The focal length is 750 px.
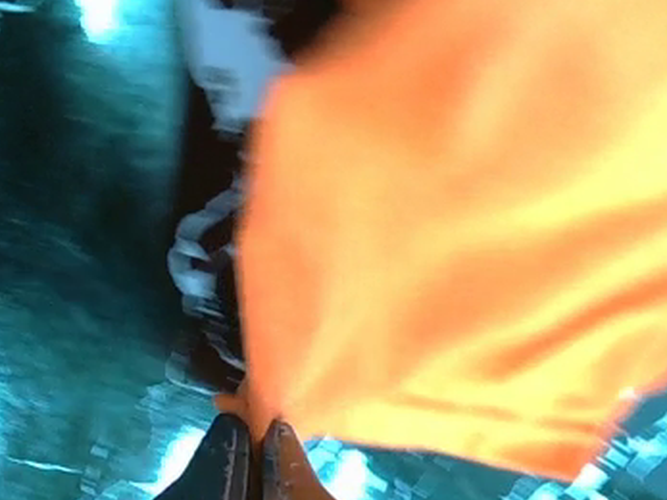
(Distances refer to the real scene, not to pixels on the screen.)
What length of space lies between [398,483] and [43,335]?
0.391ft

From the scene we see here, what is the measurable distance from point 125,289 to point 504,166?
0.079 metres

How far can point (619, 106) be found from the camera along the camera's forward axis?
160 millimetres

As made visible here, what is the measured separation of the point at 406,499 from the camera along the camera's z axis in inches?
8.76

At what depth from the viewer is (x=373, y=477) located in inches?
8.24

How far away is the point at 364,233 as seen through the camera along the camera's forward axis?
0.501 feet

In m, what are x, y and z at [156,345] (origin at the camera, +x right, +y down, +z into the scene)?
(-0.037, 0.020, 0.154)

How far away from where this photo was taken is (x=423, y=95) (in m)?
0.142

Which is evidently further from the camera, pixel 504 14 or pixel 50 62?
pixel 504 14

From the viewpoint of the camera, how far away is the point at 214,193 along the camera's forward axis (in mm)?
142

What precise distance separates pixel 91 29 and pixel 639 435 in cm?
22.5

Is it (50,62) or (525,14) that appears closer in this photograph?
(50,62)

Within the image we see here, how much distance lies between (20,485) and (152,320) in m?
0.050

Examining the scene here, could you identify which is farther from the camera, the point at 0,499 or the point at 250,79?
the point at 0,499

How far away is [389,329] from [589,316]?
0.057 metres

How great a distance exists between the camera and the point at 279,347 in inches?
6.08

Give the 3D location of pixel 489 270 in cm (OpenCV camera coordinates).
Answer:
(3.4, 0.5, 17.1)

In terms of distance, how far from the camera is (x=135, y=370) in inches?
6.08

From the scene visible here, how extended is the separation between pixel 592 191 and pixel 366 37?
0.067 metres

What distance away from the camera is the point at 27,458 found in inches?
6.04

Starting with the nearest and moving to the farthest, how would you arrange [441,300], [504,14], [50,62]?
[50,62] → [504,14] → [441,300]

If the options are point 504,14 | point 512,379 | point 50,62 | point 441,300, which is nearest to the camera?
point 50,62

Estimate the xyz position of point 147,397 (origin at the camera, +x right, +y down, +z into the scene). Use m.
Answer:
(-0.041, 0.032, 0.159)
